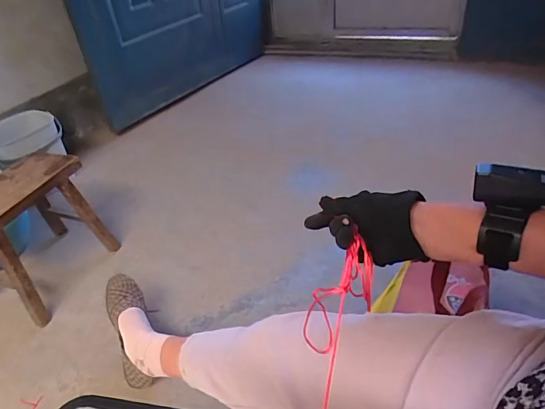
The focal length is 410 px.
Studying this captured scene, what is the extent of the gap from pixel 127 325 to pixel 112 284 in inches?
3.71

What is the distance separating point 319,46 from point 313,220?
5.620ft

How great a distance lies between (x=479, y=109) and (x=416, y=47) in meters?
0.547

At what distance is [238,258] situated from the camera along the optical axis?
1.113 m

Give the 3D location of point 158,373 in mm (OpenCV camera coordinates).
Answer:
(-224, 330, 799)

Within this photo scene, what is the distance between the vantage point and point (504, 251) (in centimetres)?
40.5

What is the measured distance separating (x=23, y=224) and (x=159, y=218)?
1.309 ft

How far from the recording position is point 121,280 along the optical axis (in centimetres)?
88.5

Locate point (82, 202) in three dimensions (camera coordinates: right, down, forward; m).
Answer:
(-0.509, -0.004, 1.083)

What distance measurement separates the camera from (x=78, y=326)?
1013mm

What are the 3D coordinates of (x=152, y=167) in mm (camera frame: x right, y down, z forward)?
(-485, -149, 1640)

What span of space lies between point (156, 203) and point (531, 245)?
122.3cm

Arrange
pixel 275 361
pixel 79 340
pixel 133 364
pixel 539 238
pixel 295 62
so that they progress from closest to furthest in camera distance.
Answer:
pixel 539 238 → pixel 275 361 → pixel 133 364 → pixel 79 340 → pixel 295 62

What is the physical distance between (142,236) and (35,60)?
95.1 cm

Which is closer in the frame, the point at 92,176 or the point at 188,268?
the point at 188,268

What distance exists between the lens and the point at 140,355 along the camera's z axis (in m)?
0.814

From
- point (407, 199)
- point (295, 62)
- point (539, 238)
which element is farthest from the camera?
point (295, 62)

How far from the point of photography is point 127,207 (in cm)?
137.4

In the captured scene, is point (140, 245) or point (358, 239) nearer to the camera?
point (358, 239)

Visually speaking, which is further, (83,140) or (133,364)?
(83,140)

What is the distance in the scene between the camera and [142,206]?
4.600ft

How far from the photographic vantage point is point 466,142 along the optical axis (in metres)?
1.463

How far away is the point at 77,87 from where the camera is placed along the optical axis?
62.19 inches
